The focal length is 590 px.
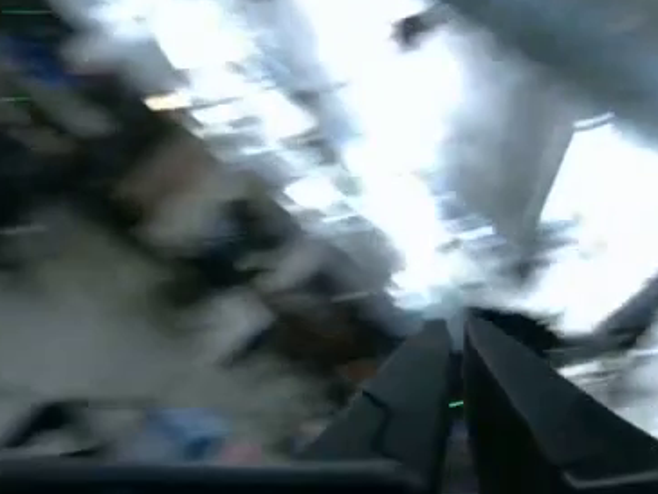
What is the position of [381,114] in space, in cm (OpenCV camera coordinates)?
(29.2, -72.6, 320.1)

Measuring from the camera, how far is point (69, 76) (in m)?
3.579

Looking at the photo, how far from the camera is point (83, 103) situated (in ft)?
11.914

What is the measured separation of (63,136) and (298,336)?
1867 millimetres

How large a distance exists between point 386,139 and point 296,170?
29.98 inches

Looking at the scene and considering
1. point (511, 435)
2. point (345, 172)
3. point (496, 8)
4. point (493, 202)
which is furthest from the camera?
point (345, 172)

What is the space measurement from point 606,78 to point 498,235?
1.160 m

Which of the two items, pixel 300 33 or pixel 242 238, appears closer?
pixel 300 33

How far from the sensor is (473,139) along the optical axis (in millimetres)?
2879

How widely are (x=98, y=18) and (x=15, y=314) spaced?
69.90 inches

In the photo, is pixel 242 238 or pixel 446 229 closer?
pixel 446 229

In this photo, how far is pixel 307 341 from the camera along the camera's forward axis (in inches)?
159.18

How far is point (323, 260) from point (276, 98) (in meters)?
1.178

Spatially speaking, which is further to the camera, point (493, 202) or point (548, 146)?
point (493, 202)

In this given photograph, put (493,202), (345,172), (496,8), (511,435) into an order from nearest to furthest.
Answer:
1. (511,435)
2. (496,8)
3. (493,202)
4. (345,172)

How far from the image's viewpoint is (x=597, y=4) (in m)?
2.045

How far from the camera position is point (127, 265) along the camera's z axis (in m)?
3.937

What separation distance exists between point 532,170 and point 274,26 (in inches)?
63.90

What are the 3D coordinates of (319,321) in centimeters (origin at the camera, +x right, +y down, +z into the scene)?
(-5.1, 51.5, 406.5)

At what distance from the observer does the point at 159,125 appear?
3.882 metres

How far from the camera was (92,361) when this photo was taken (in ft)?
10.398

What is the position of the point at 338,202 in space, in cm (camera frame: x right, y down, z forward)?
(6.8, -28.2, 378.5)

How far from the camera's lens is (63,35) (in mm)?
3543
